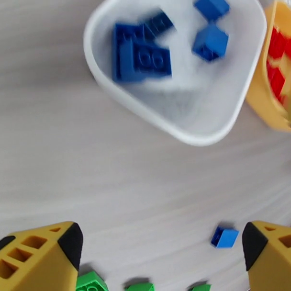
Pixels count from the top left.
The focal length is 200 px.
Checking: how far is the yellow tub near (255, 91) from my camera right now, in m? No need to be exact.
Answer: 0.23 metres
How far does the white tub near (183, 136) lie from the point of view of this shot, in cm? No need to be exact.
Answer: 16 centimetres
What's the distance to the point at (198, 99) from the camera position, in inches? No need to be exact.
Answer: 9 inches
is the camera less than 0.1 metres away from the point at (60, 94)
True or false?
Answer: false
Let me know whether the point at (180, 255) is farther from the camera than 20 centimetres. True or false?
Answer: true
